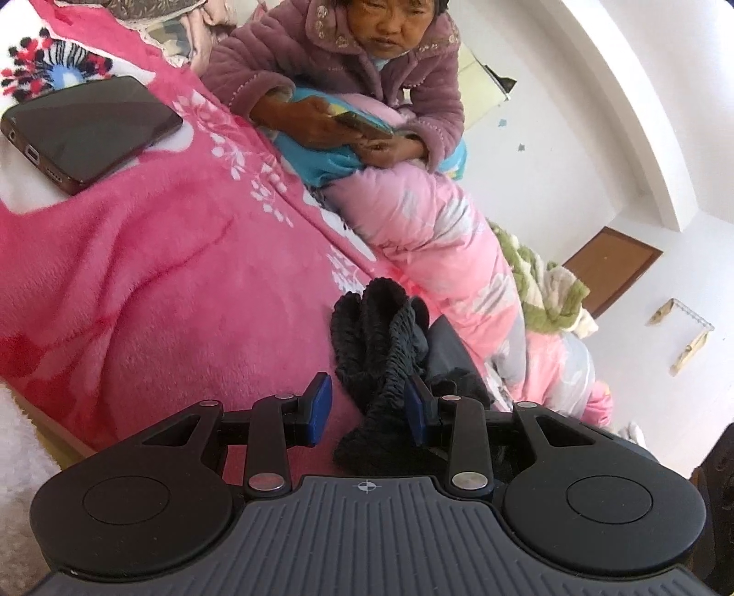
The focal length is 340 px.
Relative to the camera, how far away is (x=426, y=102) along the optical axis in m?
0.65

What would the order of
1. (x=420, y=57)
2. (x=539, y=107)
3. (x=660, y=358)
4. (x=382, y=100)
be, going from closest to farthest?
(x=420, y=57) < (x=382, y=100) < (x=660, y=358) < (x=539, y=107)

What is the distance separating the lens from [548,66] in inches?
78.89

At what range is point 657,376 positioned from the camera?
1471mm

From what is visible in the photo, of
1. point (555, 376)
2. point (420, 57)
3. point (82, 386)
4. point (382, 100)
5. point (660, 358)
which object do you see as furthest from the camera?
point (660, 358)

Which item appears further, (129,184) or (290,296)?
(290,296)

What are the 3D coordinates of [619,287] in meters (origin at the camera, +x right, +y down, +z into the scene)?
(1.927, -0.115, 2.141)

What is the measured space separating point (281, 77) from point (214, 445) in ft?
1.85

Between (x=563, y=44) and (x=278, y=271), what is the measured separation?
2.99 m

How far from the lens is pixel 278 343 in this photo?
0.569 feet

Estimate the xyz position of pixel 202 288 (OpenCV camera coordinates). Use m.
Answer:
(-0.078, -0.007, 0.148)

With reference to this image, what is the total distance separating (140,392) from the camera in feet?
0.40

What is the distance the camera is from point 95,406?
0.12 metres

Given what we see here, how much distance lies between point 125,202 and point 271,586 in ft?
0.52

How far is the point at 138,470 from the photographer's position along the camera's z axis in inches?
2.19

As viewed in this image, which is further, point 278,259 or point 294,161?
point 294,161

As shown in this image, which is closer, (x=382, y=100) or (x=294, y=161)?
(x=294, y=161)

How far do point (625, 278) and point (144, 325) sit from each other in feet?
9.55

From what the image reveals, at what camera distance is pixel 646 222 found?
228.2cm

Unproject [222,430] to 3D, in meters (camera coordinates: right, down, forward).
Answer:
(-0.041, 0.036, 0.086)

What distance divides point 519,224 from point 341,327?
2898mm

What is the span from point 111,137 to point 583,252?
338.3cm

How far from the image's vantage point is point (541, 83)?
6.877 ft
